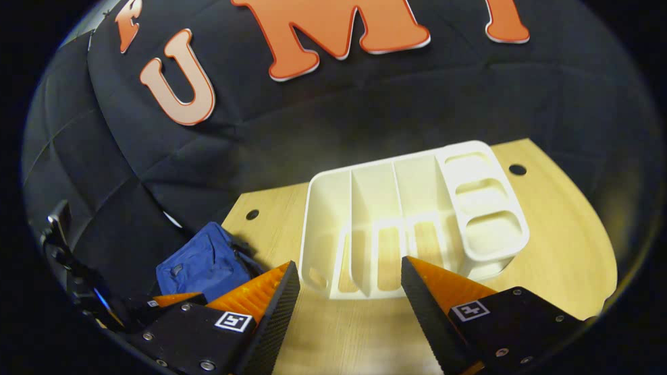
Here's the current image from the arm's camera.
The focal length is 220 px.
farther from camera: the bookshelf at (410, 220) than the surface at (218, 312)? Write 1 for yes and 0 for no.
1
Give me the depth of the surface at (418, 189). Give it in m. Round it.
0.37 m
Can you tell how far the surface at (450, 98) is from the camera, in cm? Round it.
34 cm
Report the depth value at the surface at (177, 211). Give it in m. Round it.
0.73 m
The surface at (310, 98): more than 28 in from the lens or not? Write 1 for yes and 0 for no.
0
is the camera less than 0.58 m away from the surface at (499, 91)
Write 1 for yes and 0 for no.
1
